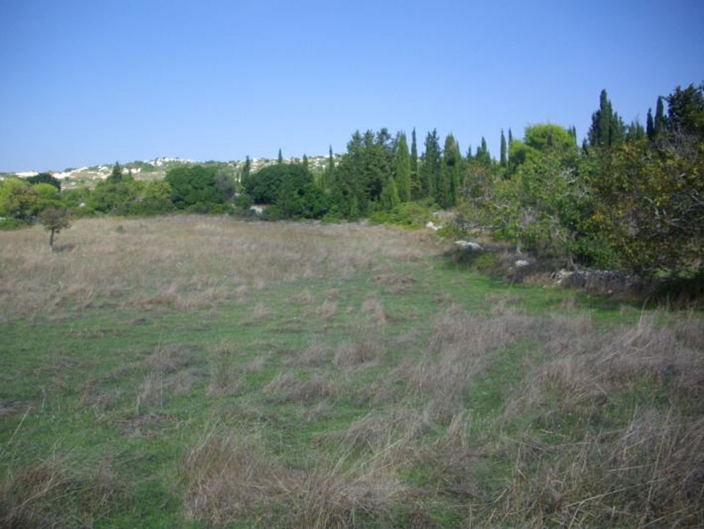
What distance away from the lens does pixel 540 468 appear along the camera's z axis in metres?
4.45

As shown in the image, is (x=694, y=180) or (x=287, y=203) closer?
(x=694, y=180)

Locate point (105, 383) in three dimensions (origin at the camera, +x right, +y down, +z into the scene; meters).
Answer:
(-3.16, 1.52, 7.69)

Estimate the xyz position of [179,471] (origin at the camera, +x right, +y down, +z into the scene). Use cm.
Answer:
(-133, 160, 462)

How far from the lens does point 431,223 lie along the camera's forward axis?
42281mm

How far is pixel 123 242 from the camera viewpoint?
27.0 metres

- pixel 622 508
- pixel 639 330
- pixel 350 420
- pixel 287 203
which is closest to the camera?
pixel 622 508

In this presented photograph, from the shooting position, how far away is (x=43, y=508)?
389 centimetres

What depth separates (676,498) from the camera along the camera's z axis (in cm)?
383

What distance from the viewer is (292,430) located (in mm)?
5777

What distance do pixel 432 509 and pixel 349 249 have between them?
79.7 ft

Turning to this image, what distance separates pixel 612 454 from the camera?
4258 mm

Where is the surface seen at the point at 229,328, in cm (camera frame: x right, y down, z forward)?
(-247, 128, 1212)

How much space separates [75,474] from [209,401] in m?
2.58

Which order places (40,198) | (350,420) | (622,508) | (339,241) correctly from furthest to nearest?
(40,198) → (339,241) → (350,420) → (622,508)

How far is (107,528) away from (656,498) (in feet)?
11.7

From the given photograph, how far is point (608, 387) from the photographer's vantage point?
662 centimetres

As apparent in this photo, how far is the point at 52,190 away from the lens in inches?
2135

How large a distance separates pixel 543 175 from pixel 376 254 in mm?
9348

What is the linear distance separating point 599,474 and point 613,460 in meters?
0.26

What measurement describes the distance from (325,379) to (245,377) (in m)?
1.12

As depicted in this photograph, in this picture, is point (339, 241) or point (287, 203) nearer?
point (339, 241)

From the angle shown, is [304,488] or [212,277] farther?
[212,277]
